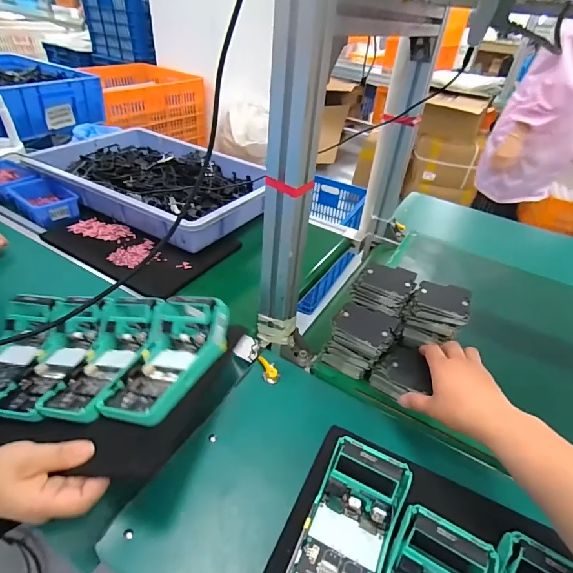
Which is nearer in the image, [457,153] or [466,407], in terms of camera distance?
[466,407]

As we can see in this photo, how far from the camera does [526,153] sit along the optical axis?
1.338 m

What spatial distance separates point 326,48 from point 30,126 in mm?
1156

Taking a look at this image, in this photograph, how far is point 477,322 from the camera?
0.684 m

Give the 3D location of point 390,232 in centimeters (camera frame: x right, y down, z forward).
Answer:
(24.3, -12.5, 87.0)

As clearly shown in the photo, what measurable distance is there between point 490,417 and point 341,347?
19.6cm

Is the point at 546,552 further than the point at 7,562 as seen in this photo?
No

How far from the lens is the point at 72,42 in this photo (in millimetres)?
2208

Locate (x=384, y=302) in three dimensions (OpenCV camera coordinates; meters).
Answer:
(0.130, 0.022, 0.489)

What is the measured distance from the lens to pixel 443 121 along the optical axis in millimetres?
2255

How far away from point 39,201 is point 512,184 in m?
1.568

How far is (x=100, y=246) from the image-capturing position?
2.551 feet

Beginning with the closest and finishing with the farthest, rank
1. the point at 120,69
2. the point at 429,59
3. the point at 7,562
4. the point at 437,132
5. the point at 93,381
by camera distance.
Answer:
the point at 93,381 → the point at 429,59 → the point at 7,562 → the point at 120,69 → the point at 437,132

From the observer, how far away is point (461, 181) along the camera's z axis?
2288 millimetres

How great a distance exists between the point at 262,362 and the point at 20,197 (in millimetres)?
722

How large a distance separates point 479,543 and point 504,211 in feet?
5.732

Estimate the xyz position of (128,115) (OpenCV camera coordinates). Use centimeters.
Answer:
(-66.9, -72.2, 159.8)

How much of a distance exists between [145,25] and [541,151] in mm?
1899

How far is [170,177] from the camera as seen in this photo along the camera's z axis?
2.983 feet

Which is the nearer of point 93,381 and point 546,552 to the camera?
point 546,552

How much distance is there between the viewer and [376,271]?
52.1 centimetres

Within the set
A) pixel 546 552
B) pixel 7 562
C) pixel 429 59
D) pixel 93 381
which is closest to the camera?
pixel 546 552

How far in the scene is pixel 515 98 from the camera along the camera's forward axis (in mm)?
1375
